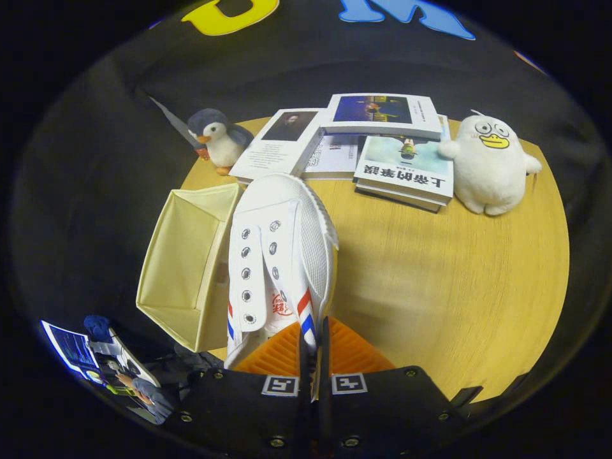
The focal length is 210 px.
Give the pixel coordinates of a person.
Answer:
(133,382)

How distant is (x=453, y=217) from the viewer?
32.7 centimetres

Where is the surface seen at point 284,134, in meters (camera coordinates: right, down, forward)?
(-0.056, -0.270, 0.466)

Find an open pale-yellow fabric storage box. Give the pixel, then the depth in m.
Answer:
(187, 261), 0.405 m

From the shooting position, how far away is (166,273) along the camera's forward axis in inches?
13.68

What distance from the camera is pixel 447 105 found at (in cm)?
39.1

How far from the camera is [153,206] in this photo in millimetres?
875

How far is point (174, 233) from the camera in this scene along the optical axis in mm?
373

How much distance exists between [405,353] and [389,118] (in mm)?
495

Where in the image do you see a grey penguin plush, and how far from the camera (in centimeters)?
(219, 139), 45.9 centimeters

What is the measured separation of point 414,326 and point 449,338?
0.248ft

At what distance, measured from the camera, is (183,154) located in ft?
3.145

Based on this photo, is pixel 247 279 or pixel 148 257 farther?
pixel 148 257

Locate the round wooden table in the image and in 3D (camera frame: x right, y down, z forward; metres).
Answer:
(449, 274), at (0.246, 0.087, 0.292)

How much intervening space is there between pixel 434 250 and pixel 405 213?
9.7 cm

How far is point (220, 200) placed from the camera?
0.338 metres

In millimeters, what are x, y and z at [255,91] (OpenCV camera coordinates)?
(-186, -571, 581)

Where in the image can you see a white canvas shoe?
(276, 255)

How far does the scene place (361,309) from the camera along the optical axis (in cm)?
32.1

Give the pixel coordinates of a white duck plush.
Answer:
[490,165]

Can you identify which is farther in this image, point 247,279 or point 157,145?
point 157,145

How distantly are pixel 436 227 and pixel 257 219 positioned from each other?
12.91 inches

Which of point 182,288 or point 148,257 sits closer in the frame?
point 148,257
